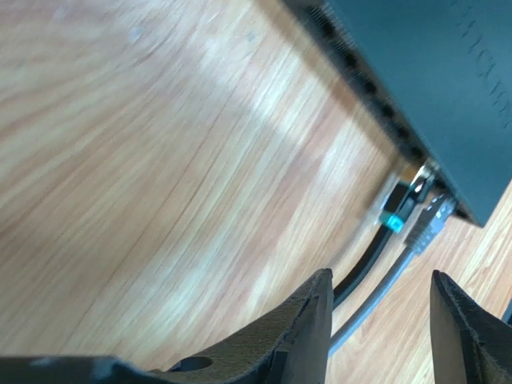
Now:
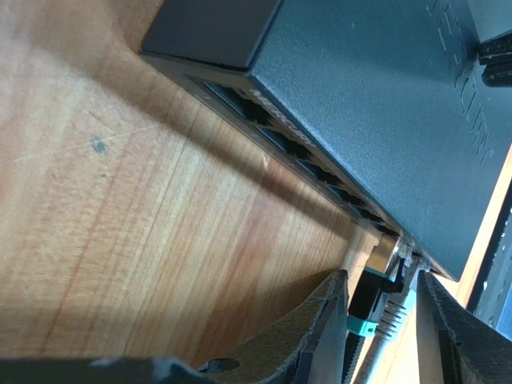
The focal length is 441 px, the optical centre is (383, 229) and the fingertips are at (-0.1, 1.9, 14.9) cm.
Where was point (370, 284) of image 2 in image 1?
[400, 190]
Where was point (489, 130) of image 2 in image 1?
[508, 102]
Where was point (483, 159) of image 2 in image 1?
[507, 125]
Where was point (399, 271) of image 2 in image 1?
[422, 187]
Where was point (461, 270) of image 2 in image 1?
[483, 216]
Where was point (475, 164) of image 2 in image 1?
[498, 123]
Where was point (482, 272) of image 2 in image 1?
out of view
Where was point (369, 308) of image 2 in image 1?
[397, 205]
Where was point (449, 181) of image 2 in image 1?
[471, 124]
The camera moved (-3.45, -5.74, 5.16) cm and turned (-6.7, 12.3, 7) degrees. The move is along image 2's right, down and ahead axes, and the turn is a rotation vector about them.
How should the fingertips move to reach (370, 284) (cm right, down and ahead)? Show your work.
Match in image 1: (400, 190)
Lens distortion: small
With the camera's turn undone = (400, 190) rotated by (6.7, -12.3, -7) degrees = (296, 140)
Parallax in y = 140 − 284 = -144 px
Pixels from centre = 140 − 229 = -89 px
Depth = (focal length × move down − pixels from centre × move ahead) ÷ parallax = (441 × (-5.74) − (-89) × 5.16) ÷ (-144) = (-2531.34 − (-459.24)) ÷ (-144) = -2072.1 ÷ (-144) = 14.4 cm
Right of the camera = (x − centre x) × depth ÷ focal length = (370 − 383) × 14.4 ÷ 441 = -0.4 cm
Down from the camera = (y − centre y) × depth ÷ focal length = (284 − 229) × 14.4 ÷ 441 = 1.8 cm
From the fingertips = (right, down, depth) − fingertips = (-0.4, 1.8, 14.4) − (-0.1, 1.9, 14.9) = (-0.3, -0.1, -0.5) cm
Between the fingers? yes
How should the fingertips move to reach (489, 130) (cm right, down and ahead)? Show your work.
Match in image 1: (508, 102)
Lens distortion: small
With the camera's turn undone = (508, 102) rotated by (6.7, -12.3, -7) degrees = (394, 40)
Parallax in x = 394 − 489 = -95 px
Pixels from centre = 394 − 383 = 11 px
Depth = (focal length × move right − pixels from centre × move ahead) ÷ parallax = (441 × (-3.45) − 11 × 5.16) ÷ (-95) = (-1521.45 − 56.76) ÷ (-95) = -1578.21 ÷ (-95) = 16.6 cm
Right of the camera = (x − centre x) × depth ÷ focal length = (489 − 383) × 16.6 ÷ 441 = 4.0 cm
Down from the camera = (y − centre y) × depth ÷ focal length = (130 − 229) × 16.6 ÷ 441 = -3.7 cm
From the fingertips = (right, down, depth) − fingertips = (4.0, -3.7, 16.6) − (-0.1, 1.9, 14.9) = (4.1, -5.6, 1.7) cm
Between the fingers? no
